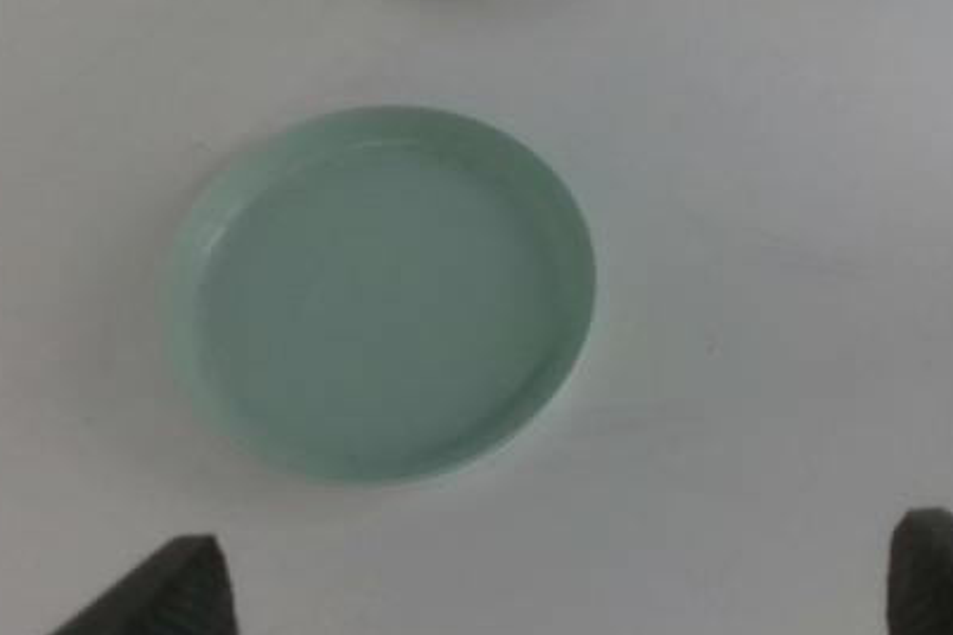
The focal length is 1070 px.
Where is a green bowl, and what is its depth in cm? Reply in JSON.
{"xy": [378, 287], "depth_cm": 49.5}
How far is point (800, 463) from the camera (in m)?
0.45
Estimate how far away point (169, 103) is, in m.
0.56
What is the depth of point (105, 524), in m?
0.44
